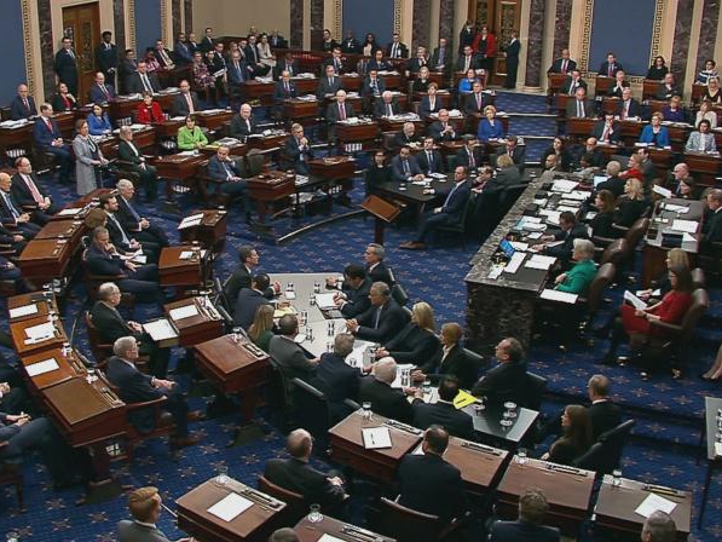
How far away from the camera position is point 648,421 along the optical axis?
32.9 feet

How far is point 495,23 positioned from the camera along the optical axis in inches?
955

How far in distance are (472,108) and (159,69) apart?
22.7 feet

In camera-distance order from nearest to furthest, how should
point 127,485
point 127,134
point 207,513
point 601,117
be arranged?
point 207,513 < point 127,485 < point 127,134 < point 601,117

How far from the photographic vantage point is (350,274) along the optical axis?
10871mm

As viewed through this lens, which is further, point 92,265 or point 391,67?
point 391,67

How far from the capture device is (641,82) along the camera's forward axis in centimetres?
2241

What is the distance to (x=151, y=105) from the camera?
58.6 feet

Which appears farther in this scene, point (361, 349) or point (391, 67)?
point (391, 67)

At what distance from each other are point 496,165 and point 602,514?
9.23m

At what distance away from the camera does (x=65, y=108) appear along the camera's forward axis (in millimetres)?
17824

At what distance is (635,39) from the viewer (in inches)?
884

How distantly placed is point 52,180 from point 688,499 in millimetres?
12424

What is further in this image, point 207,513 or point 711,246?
point 711,246

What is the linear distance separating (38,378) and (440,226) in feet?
23.8

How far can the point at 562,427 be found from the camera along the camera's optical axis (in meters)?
8.25

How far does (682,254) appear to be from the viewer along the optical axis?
417 inches

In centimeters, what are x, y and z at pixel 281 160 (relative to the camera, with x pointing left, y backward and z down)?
(132, -1648, -183)

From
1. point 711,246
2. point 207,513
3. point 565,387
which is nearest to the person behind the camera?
point 207,513

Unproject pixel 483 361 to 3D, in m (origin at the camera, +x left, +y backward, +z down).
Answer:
(-1.14, -9.36, 0.84)

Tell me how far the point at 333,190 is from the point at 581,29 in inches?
363

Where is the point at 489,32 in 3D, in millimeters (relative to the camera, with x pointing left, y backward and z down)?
(-2996, -23444, -5590)

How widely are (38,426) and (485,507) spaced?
3.73 metres
